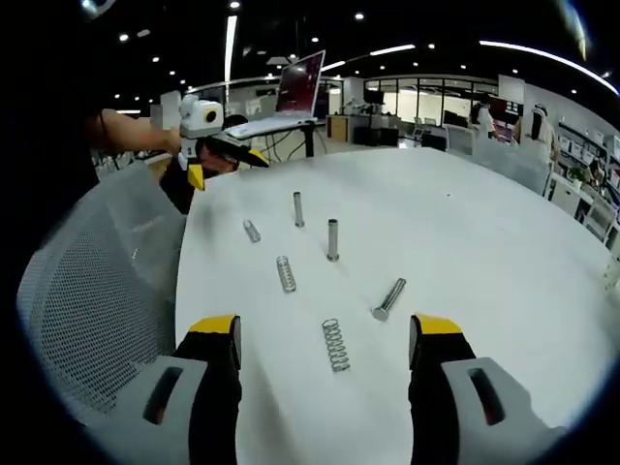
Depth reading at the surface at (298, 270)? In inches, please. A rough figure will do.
10

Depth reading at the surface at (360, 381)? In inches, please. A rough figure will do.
5

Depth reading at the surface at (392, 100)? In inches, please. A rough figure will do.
195

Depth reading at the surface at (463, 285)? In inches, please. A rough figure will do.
8

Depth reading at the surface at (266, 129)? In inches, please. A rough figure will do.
21

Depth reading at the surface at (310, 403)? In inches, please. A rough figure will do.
5

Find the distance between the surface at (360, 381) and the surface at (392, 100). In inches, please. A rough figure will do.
259

